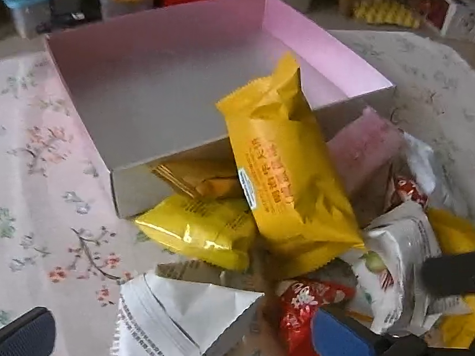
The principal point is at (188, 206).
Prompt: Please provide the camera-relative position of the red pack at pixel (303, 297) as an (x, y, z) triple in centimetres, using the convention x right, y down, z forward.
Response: (5.9, 4.4, 20.1)

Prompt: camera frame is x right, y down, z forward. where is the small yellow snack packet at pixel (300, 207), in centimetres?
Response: (5.7, -0.2, 20.1)

